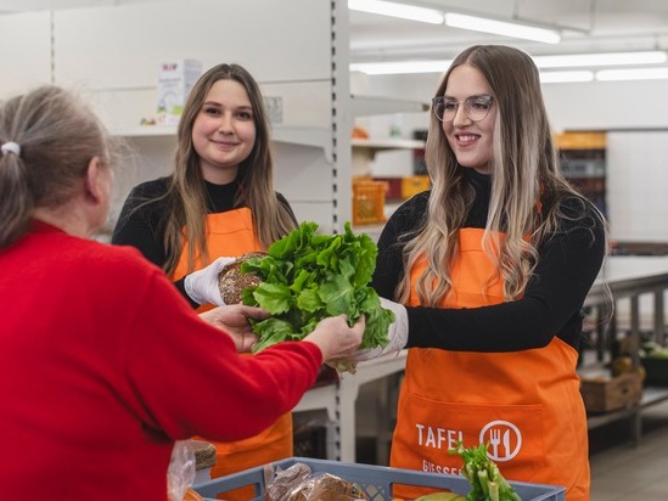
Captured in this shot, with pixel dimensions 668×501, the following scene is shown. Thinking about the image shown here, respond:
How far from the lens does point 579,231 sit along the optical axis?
2376mm

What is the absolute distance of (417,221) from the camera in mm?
2606

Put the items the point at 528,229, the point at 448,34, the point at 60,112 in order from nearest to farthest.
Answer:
1. the point at 60,112
2. the point at 528,229
3. the point at 448,34

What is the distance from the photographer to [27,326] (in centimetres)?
145

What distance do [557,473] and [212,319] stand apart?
807 millimetres

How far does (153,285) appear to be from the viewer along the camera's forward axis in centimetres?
148

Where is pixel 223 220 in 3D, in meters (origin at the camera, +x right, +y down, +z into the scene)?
(-0.30, -0.08, 3.06)

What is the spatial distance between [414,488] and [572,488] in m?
0.45

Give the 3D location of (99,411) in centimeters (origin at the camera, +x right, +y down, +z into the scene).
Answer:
(-30, 21, 148)

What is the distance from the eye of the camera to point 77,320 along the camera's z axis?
1.46 m

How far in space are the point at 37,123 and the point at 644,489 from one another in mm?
5325

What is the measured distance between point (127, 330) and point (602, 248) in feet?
4.18

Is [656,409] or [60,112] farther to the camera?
[656,409]

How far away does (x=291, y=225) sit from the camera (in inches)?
126

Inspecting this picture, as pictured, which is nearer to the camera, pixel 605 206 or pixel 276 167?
pixel 276 167

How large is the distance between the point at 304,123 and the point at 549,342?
249 centimetres

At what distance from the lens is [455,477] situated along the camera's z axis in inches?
82.4

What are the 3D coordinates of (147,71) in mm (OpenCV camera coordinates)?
(-839, -808, 5147)

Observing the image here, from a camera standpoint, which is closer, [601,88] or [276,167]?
[276,167]

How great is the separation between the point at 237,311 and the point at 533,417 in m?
0.68

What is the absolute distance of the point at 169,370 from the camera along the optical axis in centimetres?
149

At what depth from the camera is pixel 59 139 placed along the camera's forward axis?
59.8 inches

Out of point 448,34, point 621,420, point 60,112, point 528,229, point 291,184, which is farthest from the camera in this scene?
point 448,34
